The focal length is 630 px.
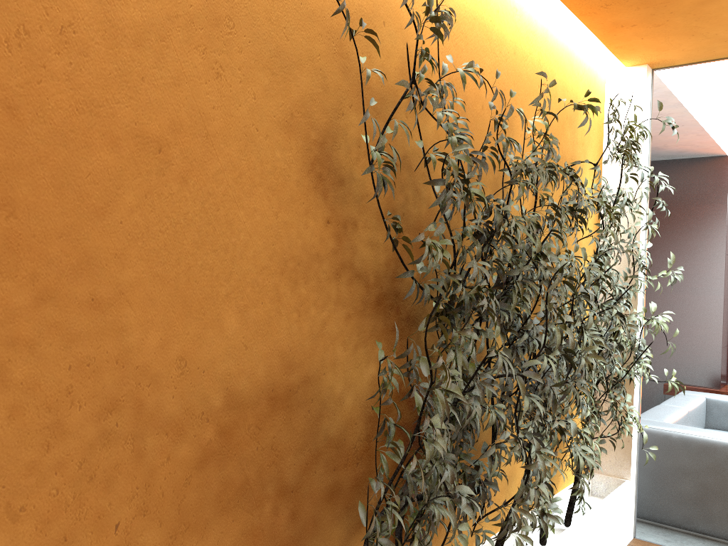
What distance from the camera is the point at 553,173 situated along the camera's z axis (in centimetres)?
261

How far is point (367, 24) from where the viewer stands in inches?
83.1

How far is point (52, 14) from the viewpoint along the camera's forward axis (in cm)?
129

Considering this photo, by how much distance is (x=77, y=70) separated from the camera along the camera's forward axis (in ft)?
4.38

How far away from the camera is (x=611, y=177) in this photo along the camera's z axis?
405 cm

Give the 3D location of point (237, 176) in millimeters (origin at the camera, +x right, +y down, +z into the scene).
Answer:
(-339, -258, 1686)

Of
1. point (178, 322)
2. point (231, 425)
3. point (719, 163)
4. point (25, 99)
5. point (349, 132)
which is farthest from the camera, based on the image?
point (719, 163)

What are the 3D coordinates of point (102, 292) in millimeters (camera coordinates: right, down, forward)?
(-579, 43, 1394)

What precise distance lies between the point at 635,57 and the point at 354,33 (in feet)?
8.91

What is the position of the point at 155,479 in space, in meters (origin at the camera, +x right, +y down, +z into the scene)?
(-0.50, 0.50, 1.51)

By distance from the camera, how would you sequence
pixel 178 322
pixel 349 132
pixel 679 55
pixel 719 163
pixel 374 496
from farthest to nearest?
pixel 719 163, pixel 679 55, pixel 374 496, pixel 349 132, pixel 178 322

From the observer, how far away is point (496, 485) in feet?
7.79

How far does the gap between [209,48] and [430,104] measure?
1057 millimetres

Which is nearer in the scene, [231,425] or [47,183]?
[47,183]

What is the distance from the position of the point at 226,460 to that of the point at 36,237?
0.76 meters

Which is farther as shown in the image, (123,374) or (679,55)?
(679,55)

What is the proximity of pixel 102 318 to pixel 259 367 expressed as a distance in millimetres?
499

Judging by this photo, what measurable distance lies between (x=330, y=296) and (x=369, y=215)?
1.09ft

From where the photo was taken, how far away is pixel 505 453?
2779 mm

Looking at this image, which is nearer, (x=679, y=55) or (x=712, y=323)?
(x=679, y=55)

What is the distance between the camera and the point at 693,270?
21.7ft

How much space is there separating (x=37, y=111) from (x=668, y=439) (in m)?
4.24

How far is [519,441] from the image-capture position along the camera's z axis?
1987mm
